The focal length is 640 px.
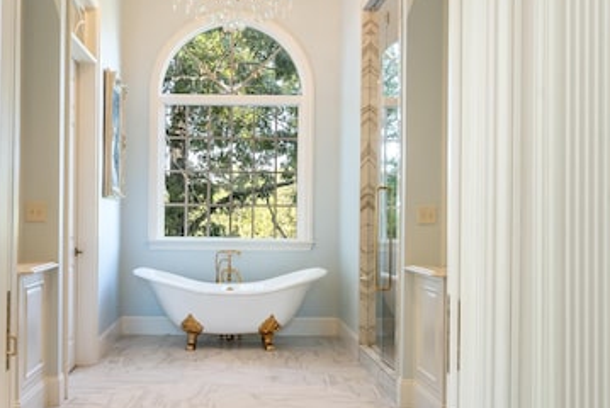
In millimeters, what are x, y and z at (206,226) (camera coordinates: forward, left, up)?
(6186, 969, -224)

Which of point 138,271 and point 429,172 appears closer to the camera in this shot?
point 429,172

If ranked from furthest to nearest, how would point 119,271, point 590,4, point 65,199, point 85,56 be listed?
point 119,271 > point 85,56 > point 65,199 > point 590,4

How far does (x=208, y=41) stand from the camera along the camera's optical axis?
617cm

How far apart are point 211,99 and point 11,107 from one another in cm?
499

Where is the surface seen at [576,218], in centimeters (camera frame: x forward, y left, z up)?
(111, -44, -2)

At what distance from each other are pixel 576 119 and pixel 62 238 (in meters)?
3.18

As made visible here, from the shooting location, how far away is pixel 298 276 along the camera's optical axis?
18.5 feet

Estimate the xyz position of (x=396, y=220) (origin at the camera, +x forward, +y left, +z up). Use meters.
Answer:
(4.31, -0.60, -0.11)

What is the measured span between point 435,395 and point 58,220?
2.32 metres

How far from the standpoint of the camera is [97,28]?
473 centimetres

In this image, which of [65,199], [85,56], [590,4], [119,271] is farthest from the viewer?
[119,271]

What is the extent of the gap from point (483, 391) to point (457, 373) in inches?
3.7

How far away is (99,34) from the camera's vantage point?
15.6 feet

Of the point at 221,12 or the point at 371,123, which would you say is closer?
the point at 371,123

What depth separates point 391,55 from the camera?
453 centimetres

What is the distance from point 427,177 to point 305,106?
2545 millimetres

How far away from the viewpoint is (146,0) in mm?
5912

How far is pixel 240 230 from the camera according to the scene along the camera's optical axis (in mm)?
6209

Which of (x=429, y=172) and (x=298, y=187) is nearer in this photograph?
(x=429, y=172)

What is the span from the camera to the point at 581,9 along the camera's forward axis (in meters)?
1.11

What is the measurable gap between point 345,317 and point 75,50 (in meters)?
3.22

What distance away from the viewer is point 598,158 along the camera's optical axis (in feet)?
3.60
